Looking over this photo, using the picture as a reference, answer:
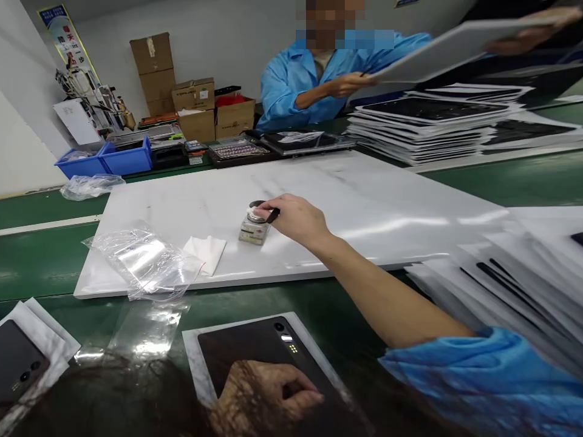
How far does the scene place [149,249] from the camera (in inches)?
13.60

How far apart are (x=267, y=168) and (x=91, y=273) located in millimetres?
695

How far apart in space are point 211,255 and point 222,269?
0.04m

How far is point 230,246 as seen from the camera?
44.7cm

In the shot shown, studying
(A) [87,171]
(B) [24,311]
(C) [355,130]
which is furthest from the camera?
(C) [355,130]

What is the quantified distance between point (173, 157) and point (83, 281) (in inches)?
30.09

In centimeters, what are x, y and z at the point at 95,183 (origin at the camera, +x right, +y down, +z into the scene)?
(-65.0, -17.7, 48.6)

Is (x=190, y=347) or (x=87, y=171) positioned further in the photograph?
(x=87, y=171)

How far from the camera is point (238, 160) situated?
0.76 m

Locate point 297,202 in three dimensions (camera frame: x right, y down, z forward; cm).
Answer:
(1.0, -3.4, 37.3)

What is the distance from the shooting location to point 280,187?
0.69m

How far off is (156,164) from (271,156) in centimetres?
47.1

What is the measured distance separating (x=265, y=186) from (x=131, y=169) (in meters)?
0.56

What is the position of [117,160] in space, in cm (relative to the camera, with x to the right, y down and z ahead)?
(-63.3, -32.9, 58.3)

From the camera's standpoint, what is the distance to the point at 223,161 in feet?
2.43

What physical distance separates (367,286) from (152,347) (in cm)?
34.7

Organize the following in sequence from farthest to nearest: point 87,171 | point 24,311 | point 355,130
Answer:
point 355,130
point 87,171
point 24,311

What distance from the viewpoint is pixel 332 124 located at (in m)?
1.38

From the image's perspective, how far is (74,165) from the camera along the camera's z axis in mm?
484

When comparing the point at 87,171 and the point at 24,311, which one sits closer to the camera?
the point at 24,311

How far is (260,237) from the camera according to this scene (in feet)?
1.46

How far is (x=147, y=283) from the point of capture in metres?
0.32
